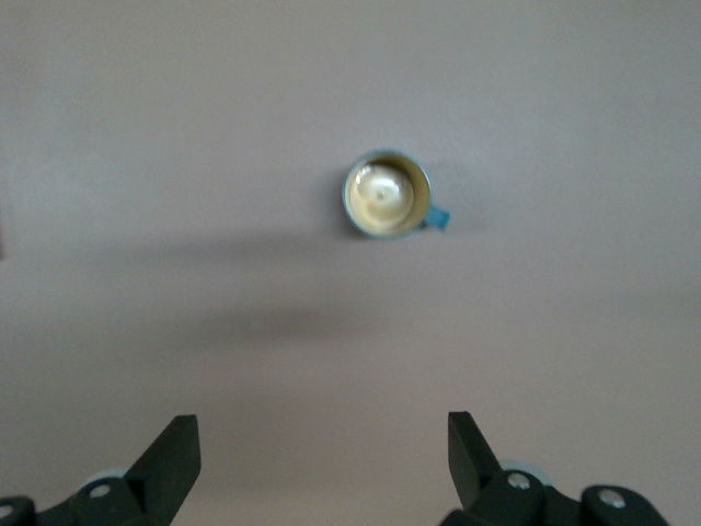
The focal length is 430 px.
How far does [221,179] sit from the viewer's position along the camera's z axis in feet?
1.593

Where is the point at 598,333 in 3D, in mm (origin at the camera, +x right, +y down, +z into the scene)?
(291, 82, 499)

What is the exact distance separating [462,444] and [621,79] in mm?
491

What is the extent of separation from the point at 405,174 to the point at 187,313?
1.001ft

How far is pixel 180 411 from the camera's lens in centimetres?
52.6

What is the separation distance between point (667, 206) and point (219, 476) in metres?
0.627

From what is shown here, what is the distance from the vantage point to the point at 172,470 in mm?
127

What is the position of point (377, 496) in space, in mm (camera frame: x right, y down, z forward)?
(30, 294, 534)

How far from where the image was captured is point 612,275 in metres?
0.488

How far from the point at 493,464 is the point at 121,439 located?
0.561 m

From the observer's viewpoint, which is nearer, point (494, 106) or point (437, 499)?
point (494, 106)

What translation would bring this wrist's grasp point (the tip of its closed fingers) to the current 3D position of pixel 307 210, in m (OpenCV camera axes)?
(-0.042, -0.122, 0.324)

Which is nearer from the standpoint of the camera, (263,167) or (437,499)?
(263,167)

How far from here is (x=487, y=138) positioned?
471 mm

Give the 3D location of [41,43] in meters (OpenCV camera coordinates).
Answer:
(-0.348, -0.247, 0.469)

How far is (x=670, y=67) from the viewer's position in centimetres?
45.3

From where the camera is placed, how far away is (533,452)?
1.710 ft

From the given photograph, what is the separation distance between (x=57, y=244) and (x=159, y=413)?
23.9 centimetres

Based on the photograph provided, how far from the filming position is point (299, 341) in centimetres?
51.0

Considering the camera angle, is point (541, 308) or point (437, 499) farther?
point (437, 499)

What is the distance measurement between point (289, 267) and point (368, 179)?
137 millimetres

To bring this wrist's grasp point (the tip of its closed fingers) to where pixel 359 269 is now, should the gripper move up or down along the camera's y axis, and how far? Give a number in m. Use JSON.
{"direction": "up", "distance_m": 0.055}

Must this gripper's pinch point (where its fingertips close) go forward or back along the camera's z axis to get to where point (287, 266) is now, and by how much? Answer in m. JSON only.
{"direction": "forward", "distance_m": 0.334}

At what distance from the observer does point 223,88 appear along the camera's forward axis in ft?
1.544

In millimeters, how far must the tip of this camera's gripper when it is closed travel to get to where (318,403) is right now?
374
